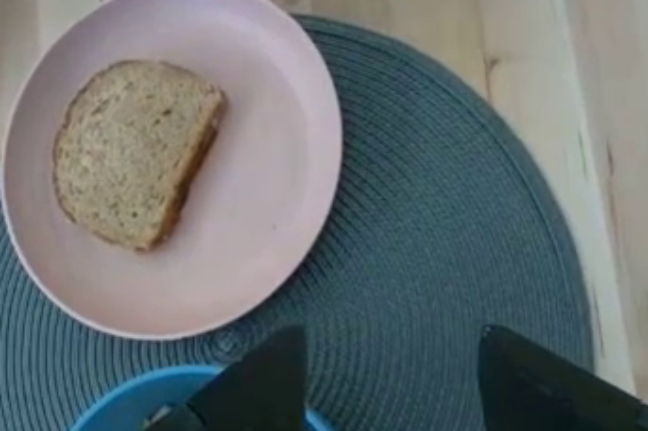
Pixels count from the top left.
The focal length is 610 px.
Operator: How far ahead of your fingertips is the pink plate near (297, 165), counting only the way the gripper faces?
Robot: 22.5 centimetres.
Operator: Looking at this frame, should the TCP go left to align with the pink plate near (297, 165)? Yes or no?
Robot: Yes.
